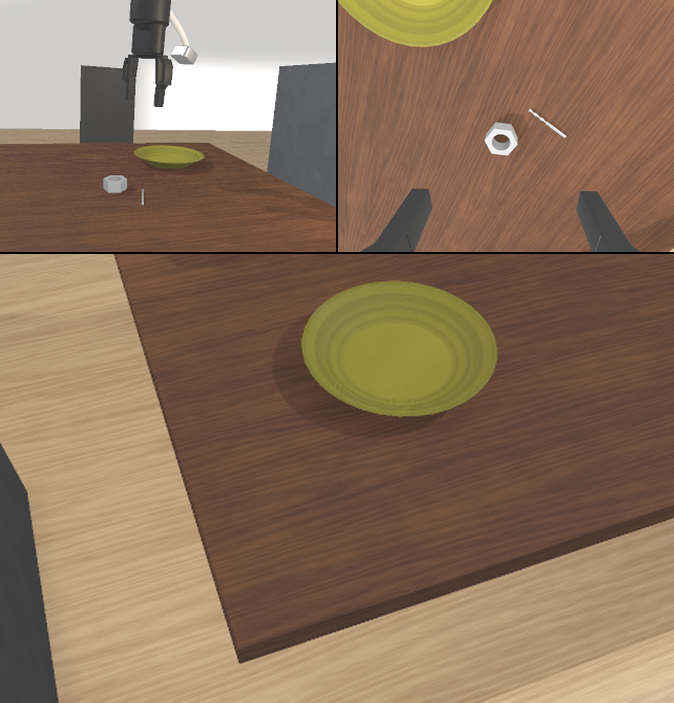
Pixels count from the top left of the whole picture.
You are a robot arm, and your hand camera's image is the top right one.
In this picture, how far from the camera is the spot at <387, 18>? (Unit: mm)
216
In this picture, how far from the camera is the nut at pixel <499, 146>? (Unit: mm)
284
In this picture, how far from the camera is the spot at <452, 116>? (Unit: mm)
278
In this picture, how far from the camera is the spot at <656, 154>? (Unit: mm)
288
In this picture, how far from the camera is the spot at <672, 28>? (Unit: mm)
220
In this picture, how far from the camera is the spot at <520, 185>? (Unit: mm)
325
